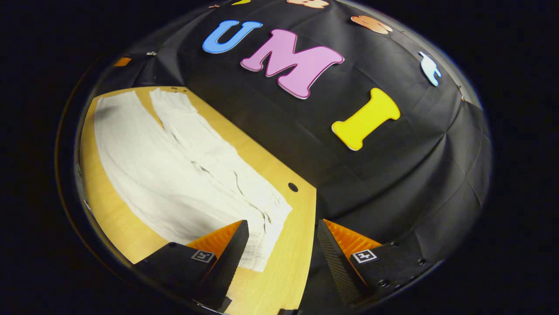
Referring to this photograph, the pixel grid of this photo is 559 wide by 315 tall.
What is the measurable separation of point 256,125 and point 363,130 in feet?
1.572

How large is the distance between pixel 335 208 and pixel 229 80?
3.214 ft

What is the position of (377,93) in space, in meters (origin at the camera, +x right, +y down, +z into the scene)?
(0.389, -0.308, 0.397)

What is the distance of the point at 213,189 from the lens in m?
0.310

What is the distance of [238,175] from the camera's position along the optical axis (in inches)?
16.16

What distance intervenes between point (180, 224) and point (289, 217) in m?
0.321

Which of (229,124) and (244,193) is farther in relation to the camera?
(229,124)

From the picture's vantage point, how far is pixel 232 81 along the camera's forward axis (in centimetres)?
54.0

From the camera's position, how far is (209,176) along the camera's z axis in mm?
332

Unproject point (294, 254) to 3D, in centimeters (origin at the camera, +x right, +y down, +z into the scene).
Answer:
(3.6, 27.9, 29.0)

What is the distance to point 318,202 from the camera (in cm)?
76.1

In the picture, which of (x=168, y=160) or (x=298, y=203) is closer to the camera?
(x=168, y=160)

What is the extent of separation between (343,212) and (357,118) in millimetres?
612

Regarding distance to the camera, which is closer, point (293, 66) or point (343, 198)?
point (293, 66)

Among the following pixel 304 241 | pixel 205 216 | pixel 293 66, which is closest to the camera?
pixel 205 216

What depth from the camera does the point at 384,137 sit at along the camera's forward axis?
47.7cm

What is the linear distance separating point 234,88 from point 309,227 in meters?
0.737

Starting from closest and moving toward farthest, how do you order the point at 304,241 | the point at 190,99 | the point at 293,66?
the point at 304,241, the point at 293,66, the point at 190,99

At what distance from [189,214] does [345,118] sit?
612 mm

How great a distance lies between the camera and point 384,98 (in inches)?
15.59

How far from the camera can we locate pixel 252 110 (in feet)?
1.961

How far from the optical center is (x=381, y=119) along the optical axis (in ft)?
1.457

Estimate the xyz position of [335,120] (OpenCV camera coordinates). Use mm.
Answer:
(223, -187, 516)
